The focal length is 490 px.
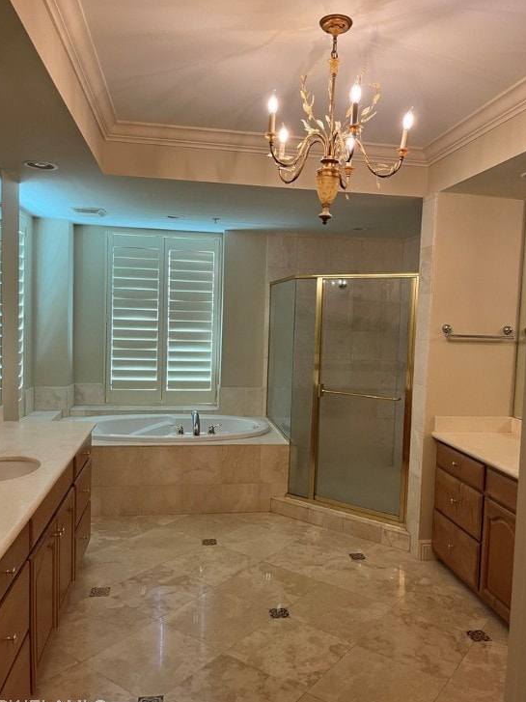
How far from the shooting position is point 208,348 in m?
4.90

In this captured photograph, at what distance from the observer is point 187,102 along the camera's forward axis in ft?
8.04

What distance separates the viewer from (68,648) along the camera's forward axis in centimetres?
214

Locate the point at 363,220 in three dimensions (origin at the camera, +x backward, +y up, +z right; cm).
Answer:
(-389, 103, 79)

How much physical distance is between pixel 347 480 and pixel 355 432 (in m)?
0.39

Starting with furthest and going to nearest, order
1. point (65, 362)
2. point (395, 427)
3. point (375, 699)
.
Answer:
1. point (65, 362)
2. point (395, 427)
3. point (375, 699)

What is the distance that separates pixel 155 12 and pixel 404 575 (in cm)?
300

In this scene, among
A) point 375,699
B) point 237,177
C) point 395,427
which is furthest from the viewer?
point 395,427

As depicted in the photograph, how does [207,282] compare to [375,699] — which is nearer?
[375,699]

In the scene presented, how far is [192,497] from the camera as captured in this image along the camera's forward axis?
3714 millimetres

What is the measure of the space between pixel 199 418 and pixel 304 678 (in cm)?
253

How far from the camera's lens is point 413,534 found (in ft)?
10.4

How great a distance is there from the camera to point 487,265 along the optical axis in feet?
9.78

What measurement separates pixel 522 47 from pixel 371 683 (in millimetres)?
2545

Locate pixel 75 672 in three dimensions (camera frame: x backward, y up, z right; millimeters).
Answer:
(-1991, -1293, -753)

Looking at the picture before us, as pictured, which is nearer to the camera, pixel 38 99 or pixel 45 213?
pixel 38 99

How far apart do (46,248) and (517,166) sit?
3625mm

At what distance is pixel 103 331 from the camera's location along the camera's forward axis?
15.4ft

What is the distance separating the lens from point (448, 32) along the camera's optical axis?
179 cm

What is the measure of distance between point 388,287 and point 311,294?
2.04 feet

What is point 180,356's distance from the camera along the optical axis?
4.84 m

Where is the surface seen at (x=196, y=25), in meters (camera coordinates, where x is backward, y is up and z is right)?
(-1.80, 1.18, -0.24)

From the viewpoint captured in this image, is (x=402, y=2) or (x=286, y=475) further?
(x=286, y=475)
